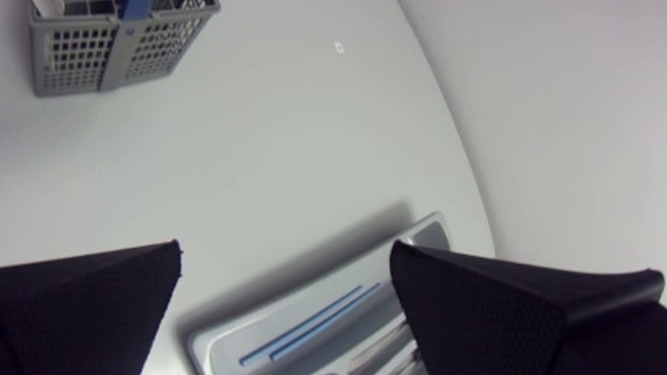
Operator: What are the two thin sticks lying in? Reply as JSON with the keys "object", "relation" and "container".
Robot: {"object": "two thin sticks", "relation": "in", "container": "pale tray"}
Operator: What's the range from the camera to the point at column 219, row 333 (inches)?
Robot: Around 10.9 in
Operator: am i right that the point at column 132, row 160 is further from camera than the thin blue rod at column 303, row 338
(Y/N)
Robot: N
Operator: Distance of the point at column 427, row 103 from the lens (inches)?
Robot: Around 25.9 in
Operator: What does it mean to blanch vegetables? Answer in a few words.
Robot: Boil briefly, then cool in ice water.
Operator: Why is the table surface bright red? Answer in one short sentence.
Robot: The table surface isn't red; it is white or pale grey.
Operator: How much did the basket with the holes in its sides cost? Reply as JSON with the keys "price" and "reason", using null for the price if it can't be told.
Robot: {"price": null, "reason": "The photo doesn't show what the basket cost."}
